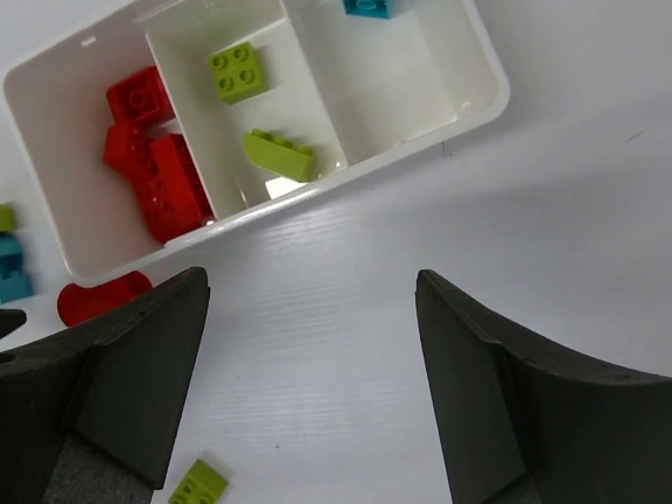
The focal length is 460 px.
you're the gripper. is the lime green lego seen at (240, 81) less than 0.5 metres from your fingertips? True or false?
True.
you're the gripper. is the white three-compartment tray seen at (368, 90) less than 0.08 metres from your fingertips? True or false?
False.
